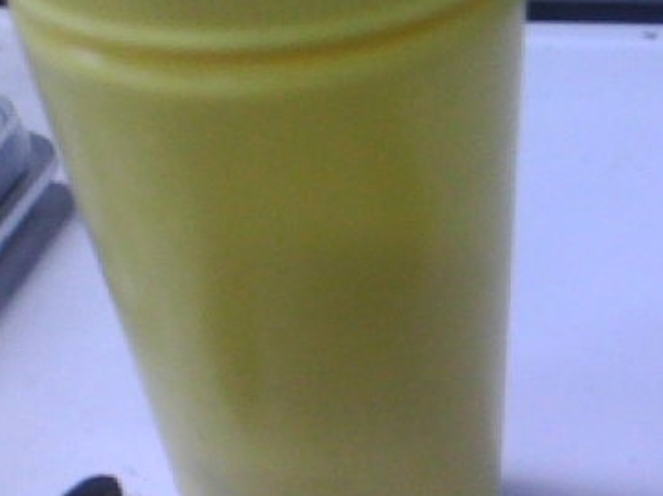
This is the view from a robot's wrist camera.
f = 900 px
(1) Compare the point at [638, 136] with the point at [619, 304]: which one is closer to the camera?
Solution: the point at [619, 304]
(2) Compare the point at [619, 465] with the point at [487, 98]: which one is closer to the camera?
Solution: the point at [487, 98]
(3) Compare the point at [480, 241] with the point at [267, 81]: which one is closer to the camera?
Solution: the point at [267, 81]
